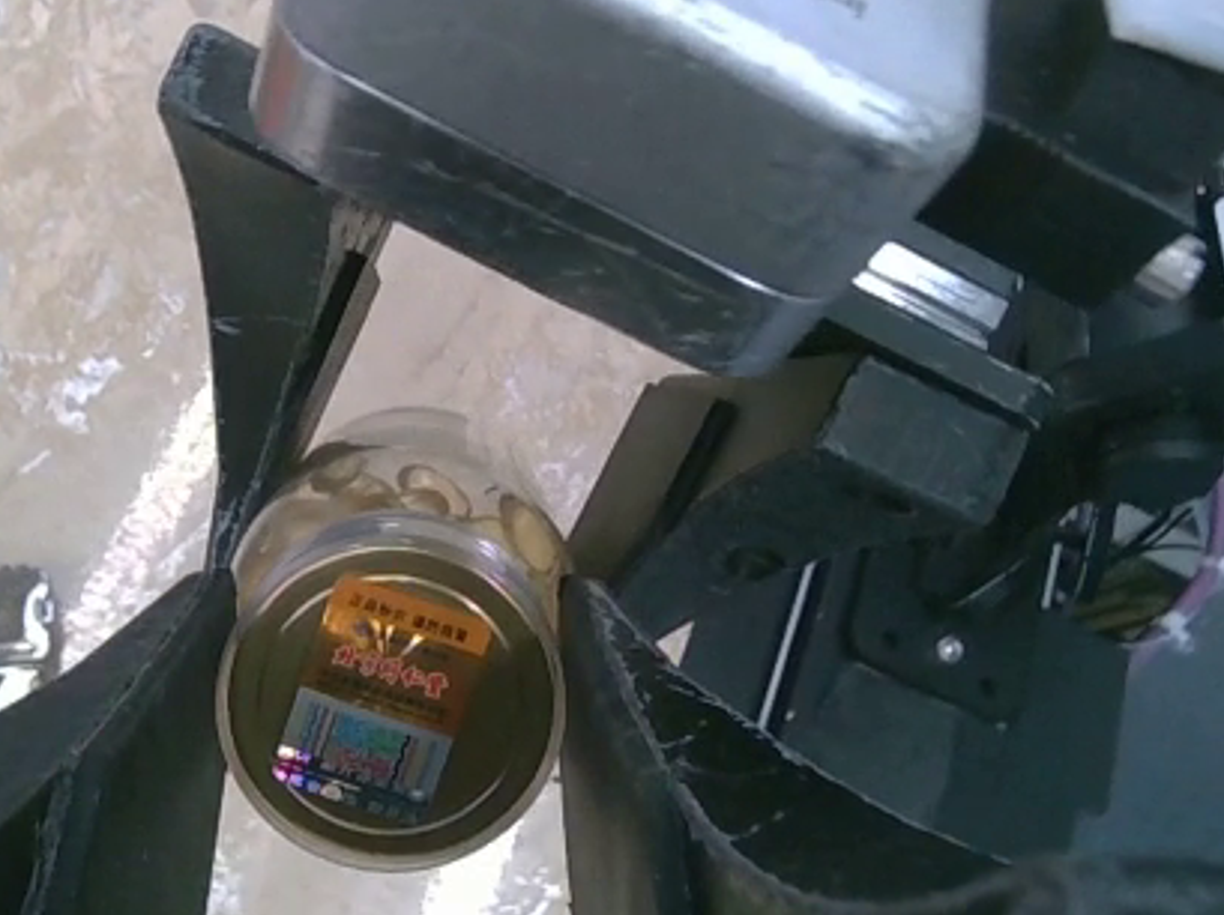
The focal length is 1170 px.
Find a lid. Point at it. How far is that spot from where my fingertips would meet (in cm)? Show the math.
Where the fingertips would meet: at (394, 603), depth ≈ 14.8 cm
Lid: at (390, 707), depth ≈ 13.1 cm
Ahead = object depth − fingertip depth = 13.1 − 14.8 = -1.7 cm
Right of the fingertips ≈ 0.0 cm
Down from the fingertips ≈ 0.9 cm
Total distance = √(ahead² + right² + down²) = √((-1.7)² + 0.0² + 0.9²) = 1.9 cm
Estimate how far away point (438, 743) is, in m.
0.132
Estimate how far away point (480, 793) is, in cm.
13.3
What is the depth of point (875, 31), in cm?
6.3
